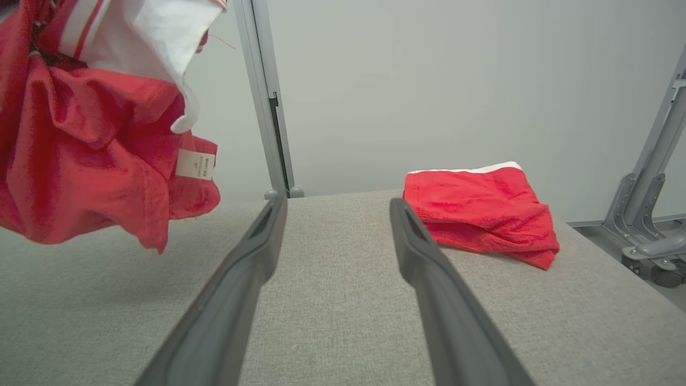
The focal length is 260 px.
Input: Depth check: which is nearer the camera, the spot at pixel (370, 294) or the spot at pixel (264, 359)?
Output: the spot at pixel (264, 359)
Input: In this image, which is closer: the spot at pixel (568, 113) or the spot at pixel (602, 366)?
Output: the spot at pixel (602, 366)
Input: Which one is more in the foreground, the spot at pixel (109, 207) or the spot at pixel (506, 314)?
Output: the spot at pixel (109, 207)
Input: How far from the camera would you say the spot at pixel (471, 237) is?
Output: roughly 0.279 m
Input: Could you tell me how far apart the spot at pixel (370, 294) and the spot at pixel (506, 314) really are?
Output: roughly 0.116 m
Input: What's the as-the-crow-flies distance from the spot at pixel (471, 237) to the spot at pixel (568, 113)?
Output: roughly 0.612 m
